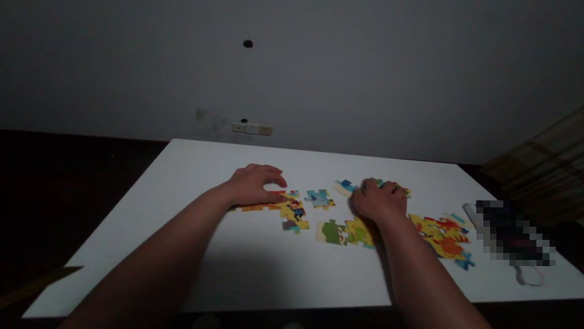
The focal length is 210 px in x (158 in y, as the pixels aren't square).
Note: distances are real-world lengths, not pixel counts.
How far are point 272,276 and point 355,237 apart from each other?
0.566ft

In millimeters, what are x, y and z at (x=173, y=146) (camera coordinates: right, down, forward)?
(-309, -63, 553)

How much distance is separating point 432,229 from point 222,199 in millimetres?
437

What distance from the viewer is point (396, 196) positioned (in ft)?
1.495

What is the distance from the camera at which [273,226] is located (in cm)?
40.7

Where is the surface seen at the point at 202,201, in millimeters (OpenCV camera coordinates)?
(-150, 80, 366)

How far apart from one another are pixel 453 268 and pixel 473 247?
0.091 meters

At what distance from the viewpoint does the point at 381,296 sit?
0.340m

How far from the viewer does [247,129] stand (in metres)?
1.356

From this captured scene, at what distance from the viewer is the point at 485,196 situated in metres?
0.594

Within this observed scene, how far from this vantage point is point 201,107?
1222mm

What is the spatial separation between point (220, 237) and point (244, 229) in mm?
42

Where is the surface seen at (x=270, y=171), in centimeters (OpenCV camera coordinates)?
(-4.8, 1.8, 47.2)

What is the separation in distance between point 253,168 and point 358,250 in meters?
0.286

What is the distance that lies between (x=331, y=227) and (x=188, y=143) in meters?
0.441

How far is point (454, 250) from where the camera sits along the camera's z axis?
424 mm

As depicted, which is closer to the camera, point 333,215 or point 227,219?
point 227,219

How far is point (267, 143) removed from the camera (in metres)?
1.481

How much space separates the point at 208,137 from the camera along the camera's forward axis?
4.365ft
